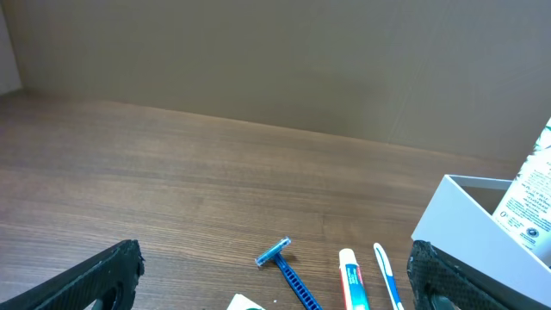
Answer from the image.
[request] How big is the gap between the gripper tips and the toothbrush seen at (381, 257)?
A: 11 in
B: 16 in
C: 24 in
[reply] A
